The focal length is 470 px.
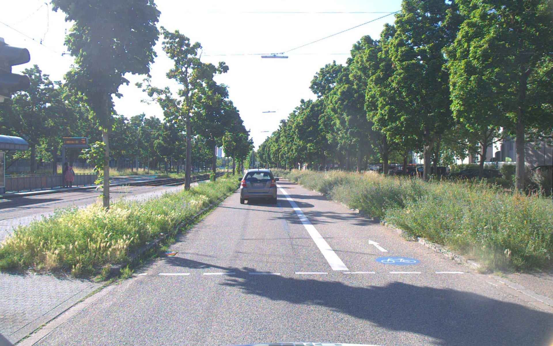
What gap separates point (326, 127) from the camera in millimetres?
55921

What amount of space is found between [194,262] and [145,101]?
13.7 meters

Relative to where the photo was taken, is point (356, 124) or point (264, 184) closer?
point (264, 184)

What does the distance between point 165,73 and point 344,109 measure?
2631 centimetres

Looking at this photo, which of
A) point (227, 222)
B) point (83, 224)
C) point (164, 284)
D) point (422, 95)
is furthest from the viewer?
point (422, 95)

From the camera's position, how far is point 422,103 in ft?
99.3

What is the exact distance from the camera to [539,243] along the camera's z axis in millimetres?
7445

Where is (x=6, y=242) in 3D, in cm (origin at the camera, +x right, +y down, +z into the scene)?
(-525, 132, 891)

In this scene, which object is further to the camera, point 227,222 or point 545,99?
point 545,99

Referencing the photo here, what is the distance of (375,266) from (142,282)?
11.8ft

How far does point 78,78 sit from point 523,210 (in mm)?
9262

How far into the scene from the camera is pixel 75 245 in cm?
746

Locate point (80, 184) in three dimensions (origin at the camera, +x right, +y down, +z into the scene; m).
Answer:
(-15.53, 1.08, 36.01)

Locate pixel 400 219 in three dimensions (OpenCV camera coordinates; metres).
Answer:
(2.73, 1.08, 10.60)

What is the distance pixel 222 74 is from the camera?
20.5 m

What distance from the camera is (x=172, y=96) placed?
20495mm

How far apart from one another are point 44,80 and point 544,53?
57576mm

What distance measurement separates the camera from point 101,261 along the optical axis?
7.40 metres

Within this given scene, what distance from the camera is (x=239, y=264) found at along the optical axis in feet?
25.7

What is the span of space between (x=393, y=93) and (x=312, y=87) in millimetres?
37168

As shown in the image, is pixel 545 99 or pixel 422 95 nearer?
pixel 545 99

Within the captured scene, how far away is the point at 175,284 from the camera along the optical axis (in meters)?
6.51

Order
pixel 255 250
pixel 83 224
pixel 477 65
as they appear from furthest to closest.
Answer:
pixel 477 65, pixel 255 250, pixel 83 224
